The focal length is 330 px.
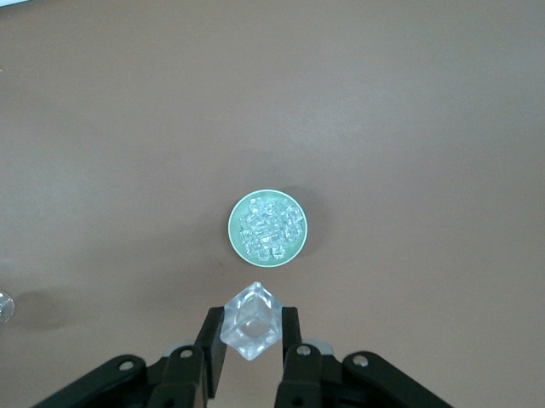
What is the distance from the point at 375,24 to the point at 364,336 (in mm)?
572

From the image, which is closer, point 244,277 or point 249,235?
point 249,235

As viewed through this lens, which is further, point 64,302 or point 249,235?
point 64,302

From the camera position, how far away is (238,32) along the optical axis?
1.891 ft

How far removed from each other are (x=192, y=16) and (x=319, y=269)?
20.14 inches

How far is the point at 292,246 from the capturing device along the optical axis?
57.3cm

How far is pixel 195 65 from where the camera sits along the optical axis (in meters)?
0.585

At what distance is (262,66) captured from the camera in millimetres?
582

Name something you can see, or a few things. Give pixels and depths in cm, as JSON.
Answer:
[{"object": "green bowl", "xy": [266, 226], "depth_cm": 58.0}]

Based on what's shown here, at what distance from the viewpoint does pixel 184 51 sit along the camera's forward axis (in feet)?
1.911

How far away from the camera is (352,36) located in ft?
1.876

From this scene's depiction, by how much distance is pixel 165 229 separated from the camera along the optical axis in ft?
2.033

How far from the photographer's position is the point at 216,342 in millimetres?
136

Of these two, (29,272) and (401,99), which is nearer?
(401,99)

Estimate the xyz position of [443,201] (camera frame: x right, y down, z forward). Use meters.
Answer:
(0.308, -0.006, 0.599)

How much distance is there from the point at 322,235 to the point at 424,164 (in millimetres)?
225

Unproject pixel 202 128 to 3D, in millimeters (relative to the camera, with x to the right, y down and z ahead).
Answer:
(-131, -139, 597)

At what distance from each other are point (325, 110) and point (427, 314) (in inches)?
16.93
